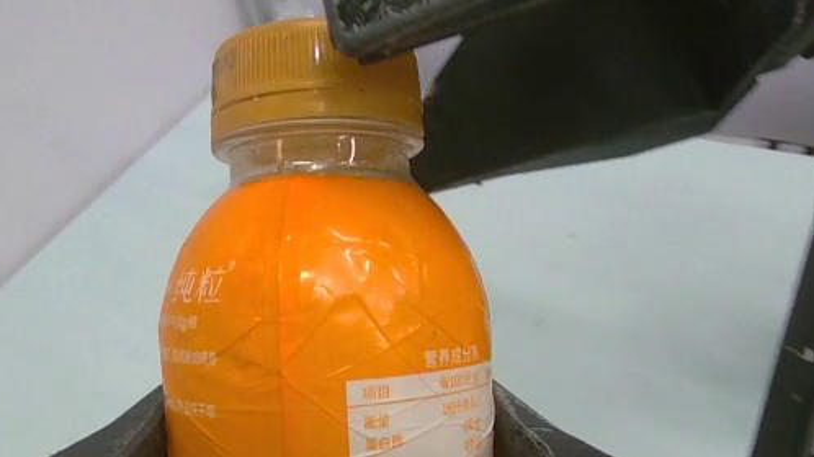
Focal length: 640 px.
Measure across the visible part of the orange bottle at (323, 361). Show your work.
Actual size ≈ 5.7 cm
Edges: (162, 368), (490, 355)
Size in pixels = √((490 − 162)² + (368 − 355)²) = 328 px
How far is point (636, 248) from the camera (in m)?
0.543
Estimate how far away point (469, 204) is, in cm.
61.8
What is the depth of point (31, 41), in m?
0.646
